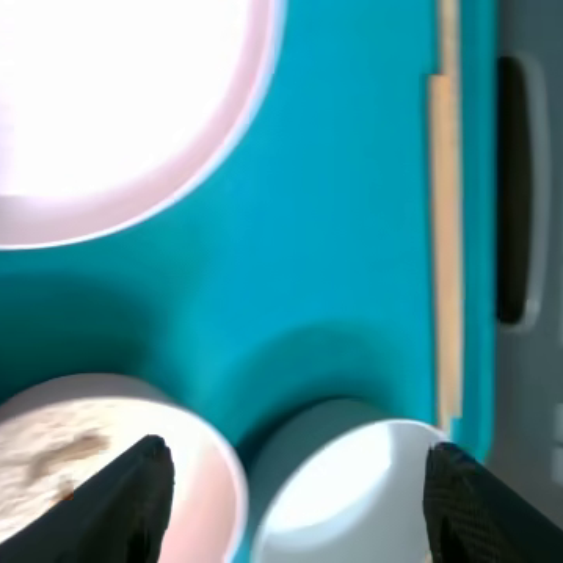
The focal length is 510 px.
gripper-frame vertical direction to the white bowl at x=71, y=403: down
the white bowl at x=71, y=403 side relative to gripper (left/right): left
